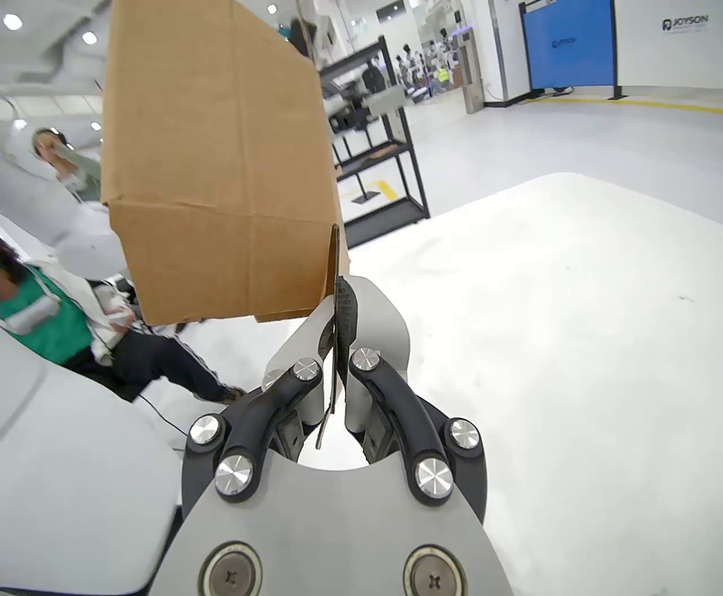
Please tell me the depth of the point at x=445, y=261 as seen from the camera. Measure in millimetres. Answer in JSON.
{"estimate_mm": 457}
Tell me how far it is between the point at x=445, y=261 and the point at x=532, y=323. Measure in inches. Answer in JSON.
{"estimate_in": 7.2}
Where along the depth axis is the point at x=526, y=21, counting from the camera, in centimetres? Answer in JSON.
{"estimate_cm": 276.8}
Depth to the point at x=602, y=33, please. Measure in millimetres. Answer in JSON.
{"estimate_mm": 2228}
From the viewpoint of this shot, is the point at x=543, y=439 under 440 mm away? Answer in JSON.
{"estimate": true}
